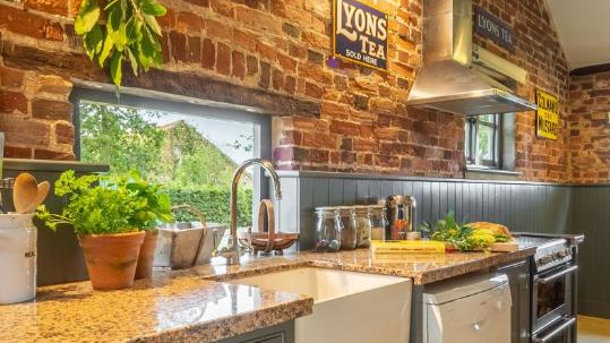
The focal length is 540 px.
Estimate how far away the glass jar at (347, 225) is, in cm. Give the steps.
Opposite edges: (347, 206), (348, 250)
True span ≈ 20.8 cm
Span in the image = √((348 - 347)² + (250 - 206)²) = 44 px
Depth = focal length × true span / span in the image = 540 × 20.8 / 44 = 255.3 cm
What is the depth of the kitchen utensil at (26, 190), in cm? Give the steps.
Opposite edges: (25, 172), (25, 213)
True span ≈ 10.6 cm
Span in the image = 213 - 172 = 41 px
Depth = focal length × true span / span in the image = 540 × 10.6 / 41 = 139.6 cm
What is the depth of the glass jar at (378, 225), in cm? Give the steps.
Opposite edges: (377, 204), (379, 241)
True span ≈ 19.2 cm
Span in the image = √((379 - 377)² + (241 - 204)²) = 37 px
Depth = focal length × true span / span in the image = 540 × 19.2 / 37 = 280.2 cm
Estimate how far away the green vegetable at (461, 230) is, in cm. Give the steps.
Opposite edges: (432, 222), (492, 245)
True span ≈ 30.8 cm
Span in the image = √((492 - 432)² + (245 - 222)²) = 64 px
Depth = focal length × true span / span in the image = 540 × 30.8 / 64 = 259.9 cm
